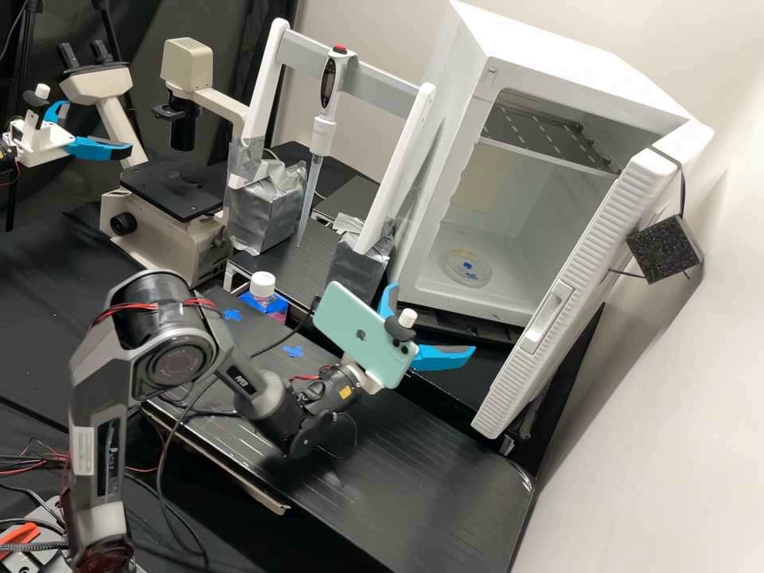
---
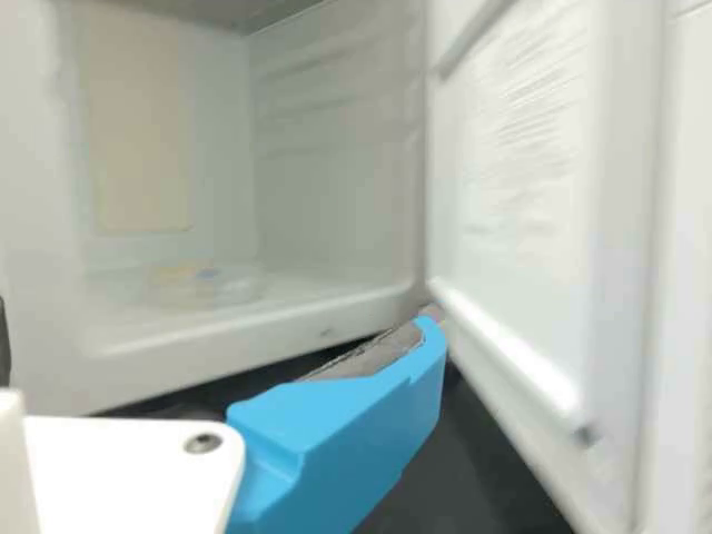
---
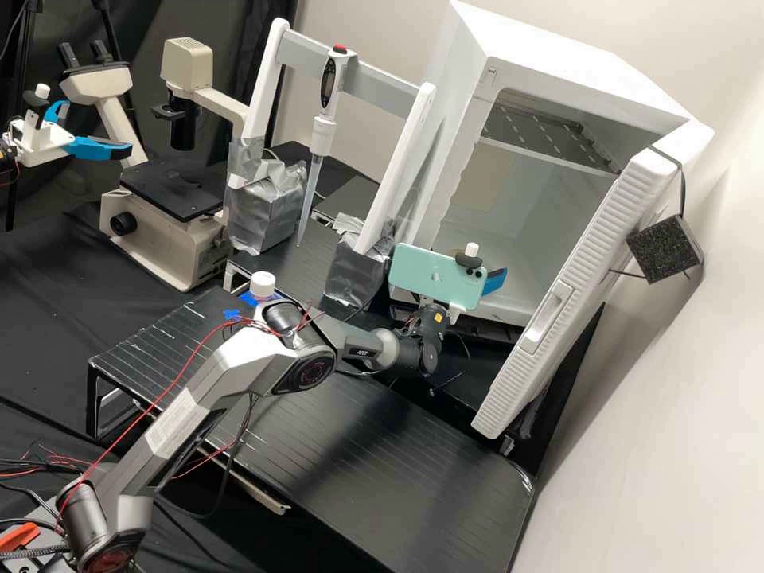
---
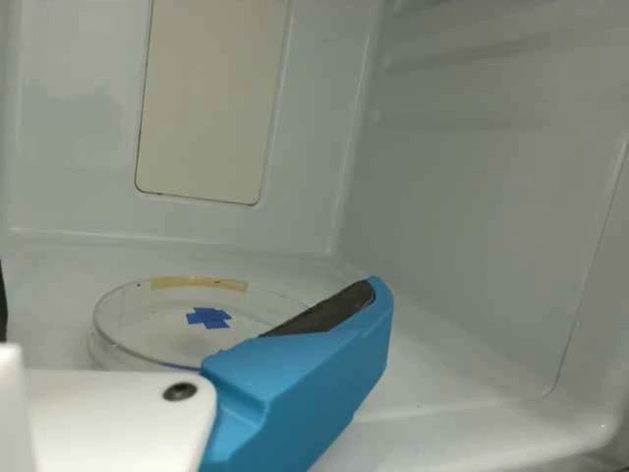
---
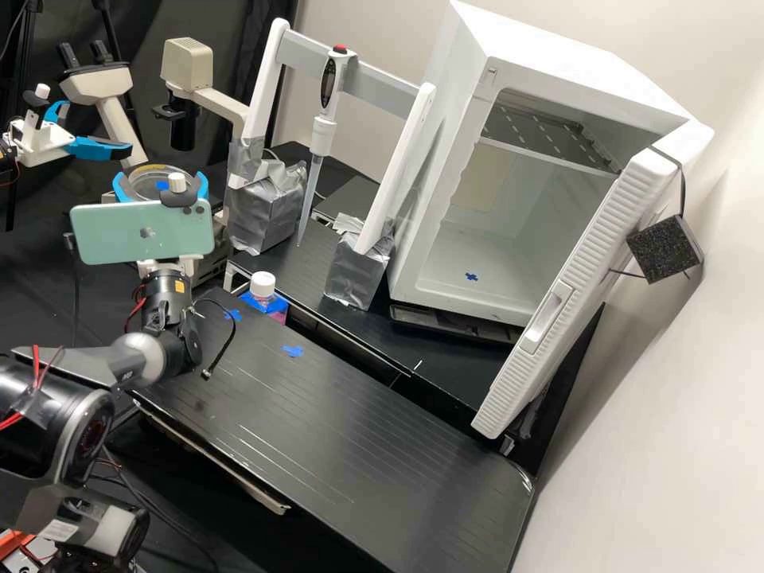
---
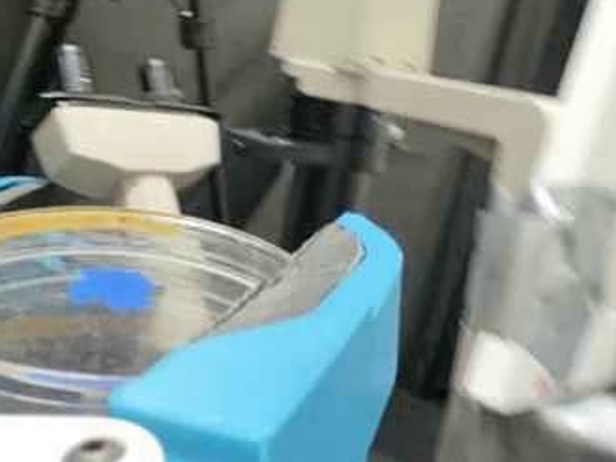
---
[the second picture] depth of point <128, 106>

Roughly 51.8 cm

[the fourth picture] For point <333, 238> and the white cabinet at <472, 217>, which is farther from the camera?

Point <333, 238>

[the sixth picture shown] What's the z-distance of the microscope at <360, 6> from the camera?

Roughly 41.5 cm

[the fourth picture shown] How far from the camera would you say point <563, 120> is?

Roughly 22.2 cm

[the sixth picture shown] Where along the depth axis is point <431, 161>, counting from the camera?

Roughly 120.4 cm

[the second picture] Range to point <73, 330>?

Roughly 26.8 cm

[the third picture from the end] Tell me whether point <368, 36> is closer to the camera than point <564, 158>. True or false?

False

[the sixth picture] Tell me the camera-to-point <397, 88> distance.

Roughly 40.8 cm

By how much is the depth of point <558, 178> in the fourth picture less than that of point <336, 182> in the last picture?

25.3 cm

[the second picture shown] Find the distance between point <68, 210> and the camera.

Roughly 26.1 cm

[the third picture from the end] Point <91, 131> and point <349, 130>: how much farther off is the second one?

Roughly 7.3 cm

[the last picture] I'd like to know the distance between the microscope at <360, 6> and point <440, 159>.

Roughly 81.5 cm

